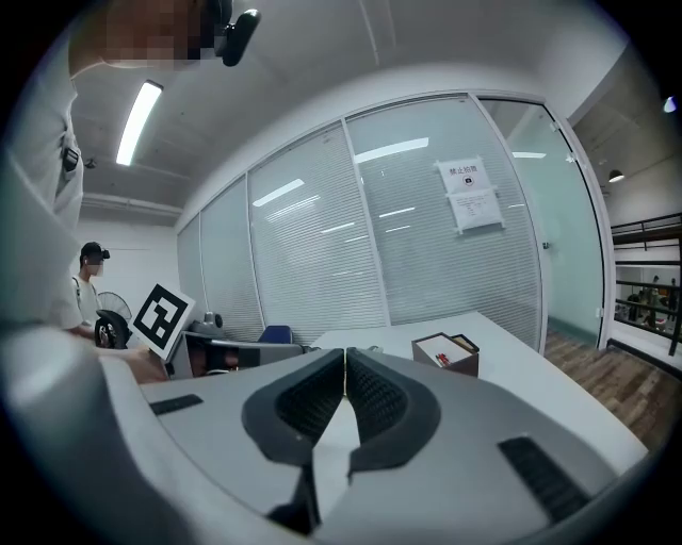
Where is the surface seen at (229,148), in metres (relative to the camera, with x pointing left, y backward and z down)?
(1.524, -1.553, -1.621)

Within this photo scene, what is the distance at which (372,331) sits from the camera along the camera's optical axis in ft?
3.081

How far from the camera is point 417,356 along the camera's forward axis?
19.11 inches

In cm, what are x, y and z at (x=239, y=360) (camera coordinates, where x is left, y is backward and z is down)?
(10.1, -12.7, 8.6)

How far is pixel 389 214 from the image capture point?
3.211 feet

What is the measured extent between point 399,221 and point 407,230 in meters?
0.076

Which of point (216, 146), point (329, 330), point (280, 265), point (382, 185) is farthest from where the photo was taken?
point (216, 146)

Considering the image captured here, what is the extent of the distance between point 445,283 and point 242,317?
1801mm

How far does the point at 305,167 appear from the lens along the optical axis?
1.178 m

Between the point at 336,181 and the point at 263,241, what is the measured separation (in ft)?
2.606

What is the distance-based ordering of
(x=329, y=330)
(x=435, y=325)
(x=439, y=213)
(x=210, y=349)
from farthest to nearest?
(x=329, y=330), (x=439, y=213), (x=435, y=325), (x=210, y=349)

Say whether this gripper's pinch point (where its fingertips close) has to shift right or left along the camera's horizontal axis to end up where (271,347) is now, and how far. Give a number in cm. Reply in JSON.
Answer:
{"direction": "left", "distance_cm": 6.8}

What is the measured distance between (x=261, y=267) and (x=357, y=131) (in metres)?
1.379

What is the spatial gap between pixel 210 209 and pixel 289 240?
1.483m

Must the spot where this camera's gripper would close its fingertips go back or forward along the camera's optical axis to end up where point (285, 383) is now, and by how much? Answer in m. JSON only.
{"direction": "back", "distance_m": 0.046}

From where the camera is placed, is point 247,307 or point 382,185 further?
point 247,307

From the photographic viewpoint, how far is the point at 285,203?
124.0cm

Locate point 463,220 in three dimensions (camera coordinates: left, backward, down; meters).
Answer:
(-0.707, -0.821, -0.301)

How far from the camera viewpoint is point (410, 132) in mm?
894

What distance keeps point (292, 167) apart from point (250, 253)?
856 mm

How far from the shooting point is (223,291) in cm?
156.0

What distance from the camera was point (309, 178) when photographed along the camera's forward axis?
1162 millimetres

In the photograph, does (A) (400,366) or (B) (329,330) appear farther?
(B) (329,330)

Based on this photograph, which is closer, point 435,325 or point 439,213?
point 435,325

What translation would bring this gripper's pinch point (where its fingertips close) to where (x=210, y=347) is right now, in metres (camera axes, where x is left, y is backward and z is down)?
(0.121, -0.012, 0.020)

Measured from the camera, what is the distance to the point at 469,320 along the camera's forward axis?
0.720 meters

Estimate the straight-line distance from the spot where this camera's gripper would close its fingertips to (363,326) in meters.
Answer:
0.997
